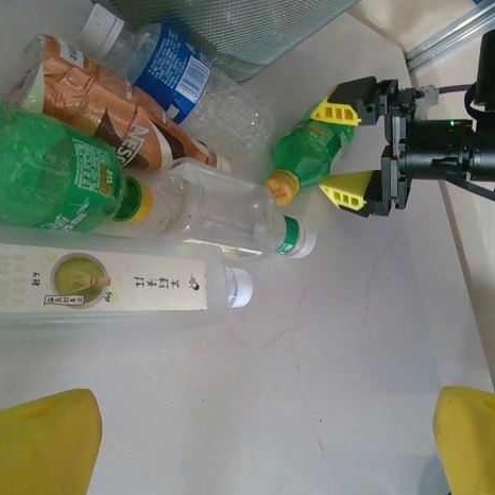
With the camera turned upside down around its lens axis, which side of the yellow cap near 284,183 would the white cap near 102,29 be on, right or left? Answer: right
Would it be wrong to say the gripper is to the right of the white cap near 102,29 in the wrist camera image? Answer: no
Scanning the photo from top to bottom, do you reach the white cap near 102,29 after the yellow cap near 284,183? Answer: no
